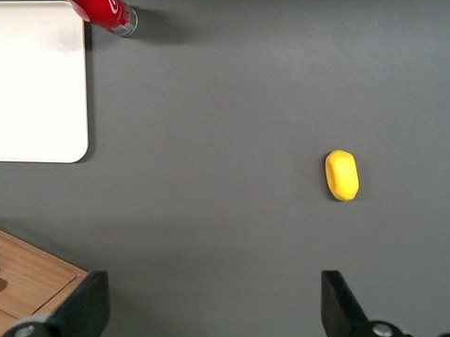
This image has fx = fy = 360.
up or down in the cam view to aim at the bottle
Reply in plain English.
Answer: Go up to aim at the bottle.
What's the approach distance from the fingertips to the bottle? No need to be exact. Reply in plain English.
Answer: 33 cm along the approach axis.
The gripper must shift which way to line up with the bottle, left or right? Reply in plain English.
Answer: Left.
